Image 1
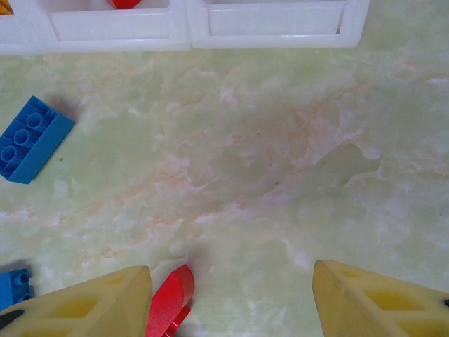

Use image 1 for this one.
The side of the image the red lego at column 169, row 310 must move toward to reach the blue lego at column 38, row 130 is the left.
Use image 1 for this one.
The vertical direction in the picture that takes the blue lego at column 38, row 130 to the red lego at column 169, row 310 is down.
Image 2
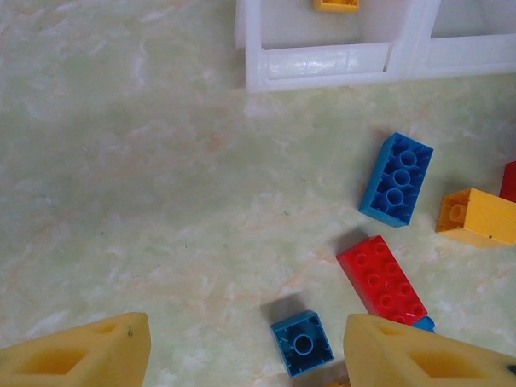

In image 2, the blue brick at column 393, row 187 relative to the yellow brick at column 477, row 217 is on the left.
